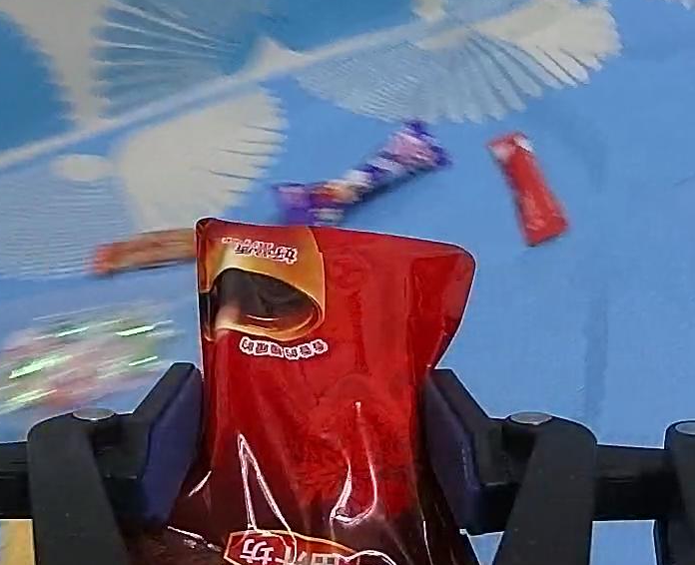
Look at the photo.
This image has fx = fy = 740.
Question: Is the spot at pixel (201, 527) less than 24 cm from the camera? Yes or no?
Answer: yes

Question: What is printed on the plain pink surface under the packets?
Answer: The surface is blue, with pale fan-like patterns.

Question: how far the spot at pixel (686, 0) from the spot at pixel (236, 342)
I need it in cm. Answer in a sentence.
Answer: A straight line from the spot at pixel (686, 0) to the spot at pixel (236, 342) would be 59 cm long.

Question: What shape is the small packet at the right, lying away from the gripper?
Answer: A long, narrow rectangle.

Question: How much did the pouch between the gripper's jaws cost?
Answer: Can't tell from the photo.

